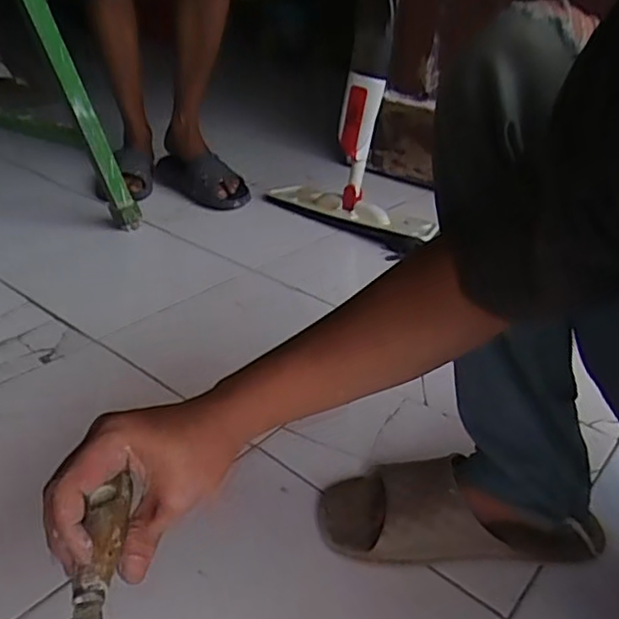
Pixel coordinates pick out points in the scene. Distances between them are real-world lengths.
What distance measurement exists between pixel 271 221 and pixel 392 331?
0.83 m

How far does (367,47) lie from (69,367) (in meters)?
0.79

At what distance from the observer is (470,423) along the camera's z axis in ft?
1.76

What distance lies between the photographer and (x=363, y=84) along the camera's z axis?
1169mm

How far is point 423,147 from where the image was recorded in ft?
4.89

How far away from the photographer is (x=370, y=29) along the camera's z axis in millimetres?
1170

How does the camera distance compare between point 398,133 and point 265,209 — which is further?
point 398,133

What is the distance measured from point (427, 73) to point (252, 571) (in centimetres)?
125.9

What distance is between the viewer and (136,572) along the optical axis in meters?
0.36

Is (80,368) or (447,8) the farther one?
(447,8)

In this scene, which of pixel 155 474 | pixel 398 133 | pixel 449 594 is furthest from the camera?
pixel 398 133

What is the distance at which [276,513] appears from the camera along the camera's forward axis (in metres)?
0.60

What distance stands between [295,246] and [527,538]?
71.5cm

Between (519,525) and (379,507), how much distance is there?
0.13 metres

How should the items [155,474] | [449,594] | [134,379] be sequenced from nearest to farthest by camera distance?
[155,474]
[449,594]
[134,379]

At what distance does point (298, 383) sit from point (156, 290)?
0.82 meters

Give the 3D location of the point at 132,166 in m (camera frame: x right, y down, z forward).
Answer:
(-0.368, -0.297, 1.296)

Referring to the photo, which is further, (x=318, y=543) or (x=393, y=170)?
(x=393, y=170)

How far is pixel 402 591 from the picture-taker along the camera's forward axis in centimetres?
54.2

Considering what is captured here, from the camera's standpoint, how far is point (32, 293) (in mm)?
1104

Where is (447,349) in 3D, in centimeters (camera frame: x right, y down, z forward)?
(9.9, 2.9, 44.0)

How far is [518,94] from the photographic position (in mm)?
440

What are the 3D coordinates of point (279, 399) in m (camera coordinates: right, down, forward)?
(-0.019, 0.058, 0.397)
